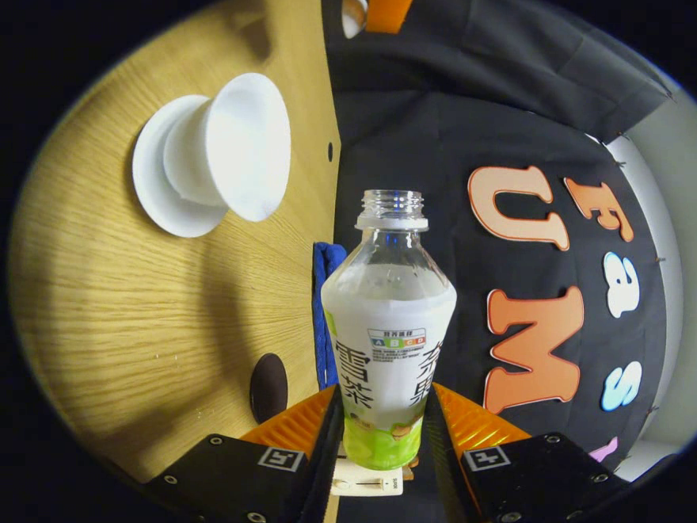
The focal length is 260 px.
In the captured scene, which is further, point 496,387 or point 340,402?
point 496,387

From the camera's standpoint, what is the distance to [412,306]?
0.272 ft

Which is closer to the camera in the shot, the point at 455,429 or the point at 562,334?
the point at 455,429

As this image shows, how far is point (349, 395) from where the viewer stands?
0.11 meters

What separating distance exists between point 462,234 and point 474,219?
0.180ft

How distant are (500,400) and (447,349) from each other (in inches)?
7.93

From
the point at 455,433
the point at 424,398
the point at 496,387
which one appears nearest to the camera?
the point at 455,433

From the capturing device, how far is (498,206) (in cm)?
53.5

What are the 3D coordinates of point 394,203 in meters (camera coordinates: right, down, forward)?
(0.017, -0.025, 0.092)

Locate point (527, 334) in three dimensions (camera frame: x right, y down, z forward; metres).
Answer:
(0.401, 0.184, 0.450)

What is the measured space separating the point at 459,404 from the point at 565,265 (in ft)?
2.09

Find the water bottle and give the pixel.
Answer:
(388,334)

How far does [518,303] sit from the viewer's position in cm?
47.6

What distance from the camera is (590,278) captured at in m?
0.46

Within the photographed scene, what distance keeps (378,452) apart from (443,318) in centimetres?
11.0

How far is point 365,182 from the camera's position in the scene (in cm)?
59.1

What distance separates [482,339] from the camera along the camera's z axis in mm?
471

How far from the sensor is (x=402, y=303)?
0.08 m
